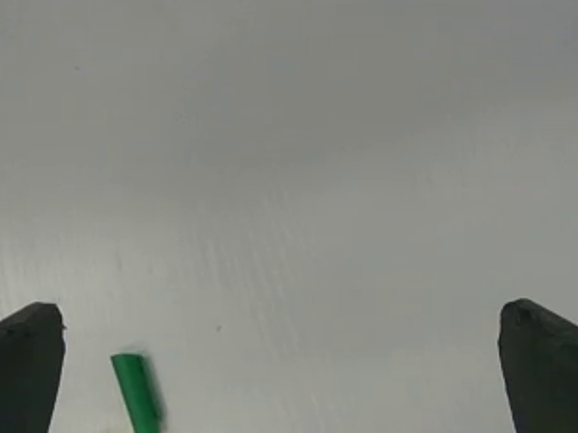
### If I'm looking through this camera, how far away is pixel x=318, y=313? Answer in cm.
34 cm.

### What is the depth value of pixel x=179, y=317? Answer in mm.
352 mm.

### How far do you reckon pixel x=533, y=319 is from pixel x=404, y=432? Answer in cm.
20 cm.

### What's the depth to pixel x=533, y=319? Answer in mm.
131 mm.

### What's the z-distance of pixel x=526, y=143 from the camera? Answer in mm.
337 mm.

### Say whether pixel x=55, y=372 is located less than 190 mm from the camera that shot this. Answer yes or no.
Yes.

